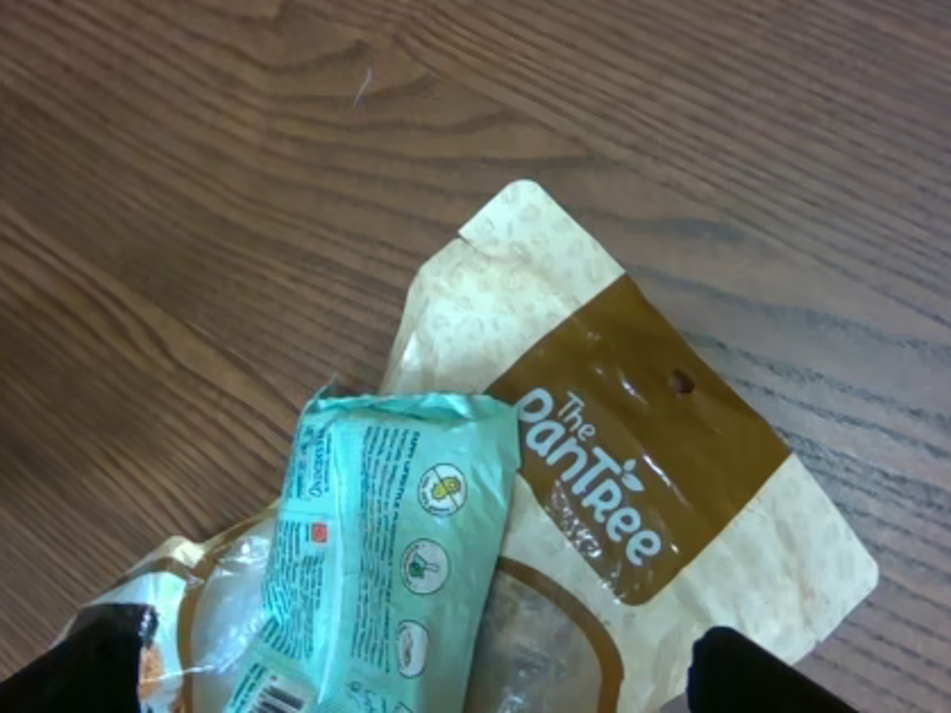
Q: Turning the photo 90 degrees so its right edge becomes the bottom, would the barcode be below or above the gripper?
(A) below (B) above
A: (B) above
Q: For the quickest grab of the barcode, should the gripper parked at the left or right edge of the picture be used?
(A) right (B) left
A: (B) left
